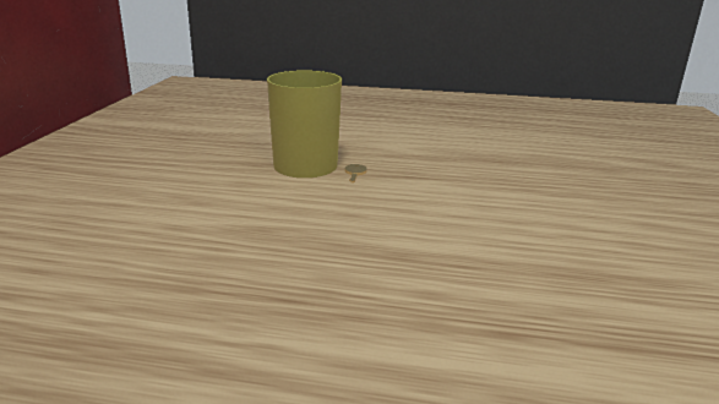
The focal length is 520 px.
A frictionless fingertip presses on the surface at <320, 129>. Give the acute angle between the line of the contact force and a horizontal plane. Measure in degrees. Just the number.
2
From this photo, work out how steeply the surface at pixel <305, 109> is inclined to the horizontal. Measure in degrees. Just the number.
88
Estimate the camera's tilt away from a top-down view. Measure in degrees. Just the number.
63
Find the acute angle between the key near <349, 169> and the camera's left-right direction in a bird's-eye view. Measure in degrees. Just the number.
78
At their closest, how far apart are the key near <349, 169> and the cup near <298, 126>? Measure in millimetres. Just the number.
10
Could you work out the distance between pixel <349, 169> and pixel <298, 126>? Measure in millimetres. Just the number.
82
